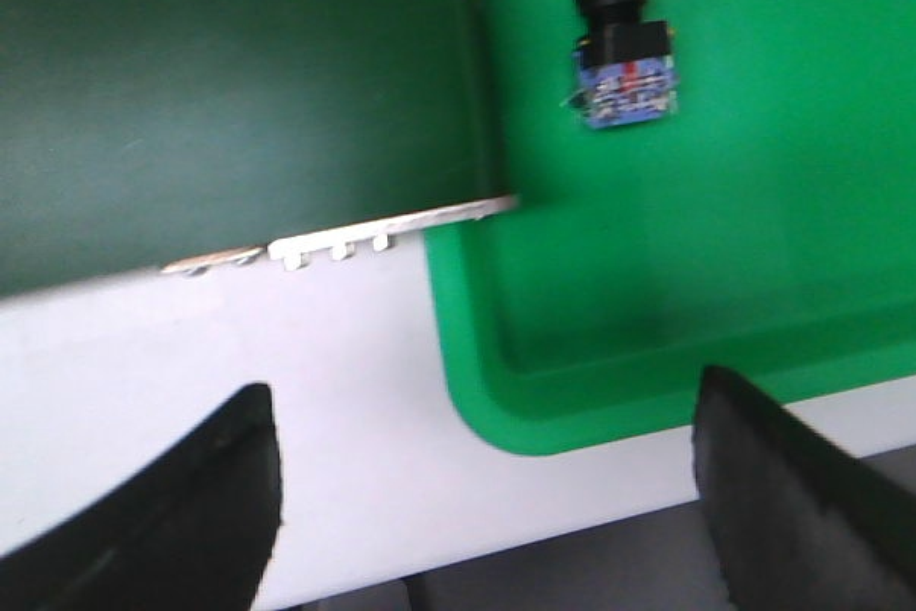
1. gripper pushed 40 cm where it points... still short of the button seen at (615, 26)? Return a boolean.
false
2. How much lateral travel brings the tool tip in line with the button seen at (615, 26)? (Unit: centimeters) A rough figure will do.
5 cm to the right
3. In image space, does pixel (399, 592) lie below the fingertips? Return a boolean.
true
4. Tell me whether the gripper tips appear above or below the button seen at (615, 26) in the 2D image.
below
